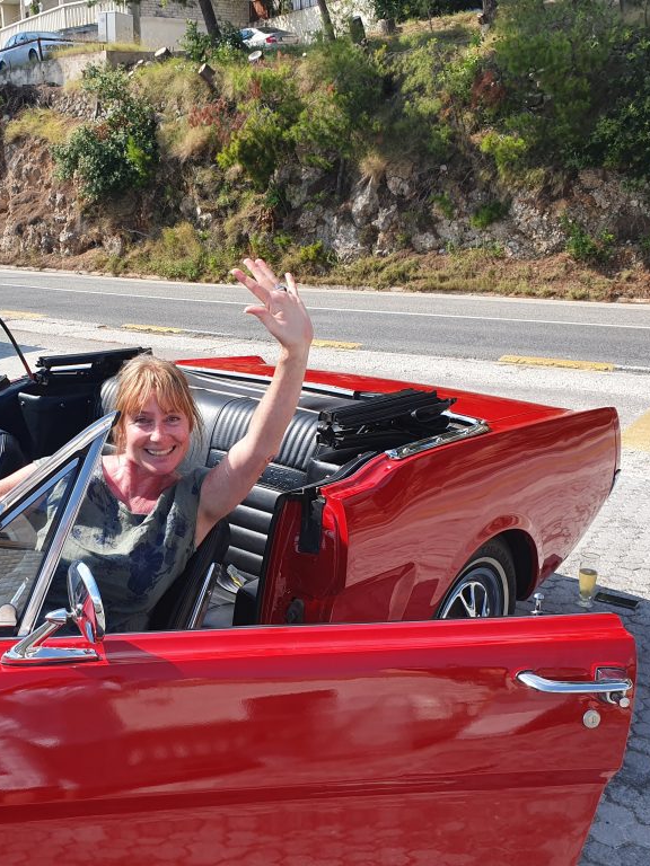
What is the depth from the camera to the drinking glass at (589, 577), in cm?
422.7
